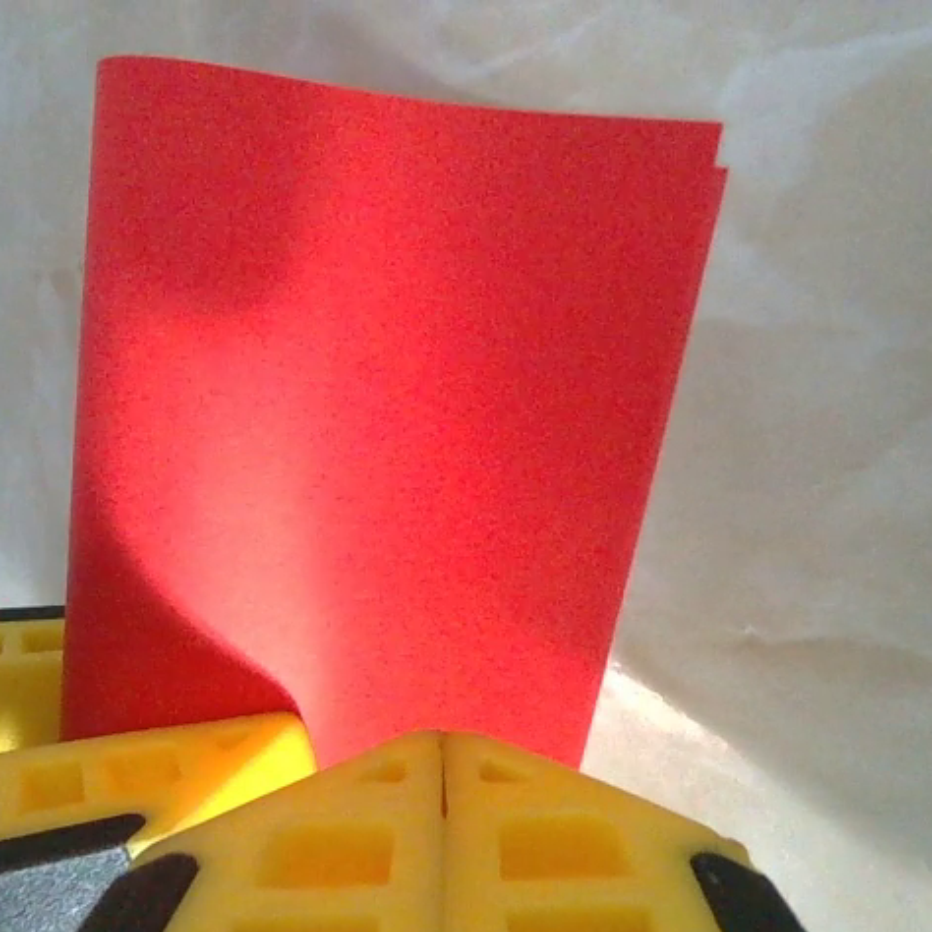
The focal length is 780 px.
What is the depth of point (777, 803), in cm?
9.7
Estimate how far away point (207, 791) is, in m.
0.109
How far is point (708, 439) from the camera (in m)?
0.094
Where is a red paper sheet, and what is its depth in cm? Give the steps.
Position in the image: (384, 333)
Edge pixels: (79, 394), (655, 455)
Span in the image = √((655 - 79)² + (455 - 394)²) = 579 px
Actual span ≈ 8.1 cm
Depth = focal length · actual span / span in the image = 780 · 8.1 / 579 = 10.9 cm
